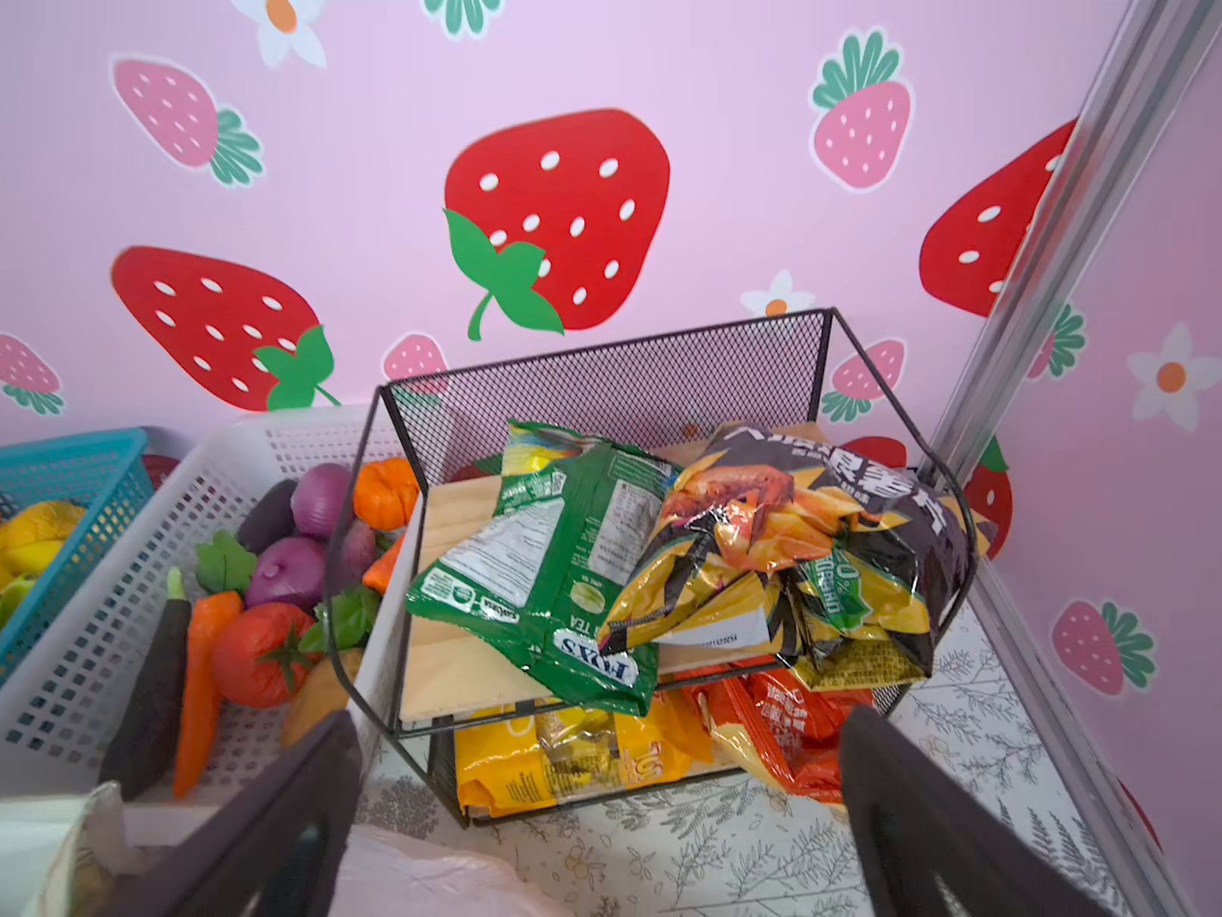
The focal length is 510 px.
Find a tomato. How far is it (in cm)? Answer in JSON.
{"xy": [260, 666], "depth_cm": 38.9}
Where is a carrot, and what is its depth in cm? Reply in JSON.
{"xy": [219, 609], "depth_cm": 43.0}
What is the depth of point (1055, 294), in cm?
41.1
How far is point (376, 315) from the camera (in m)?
0.48
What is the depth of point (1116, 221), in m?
0.37
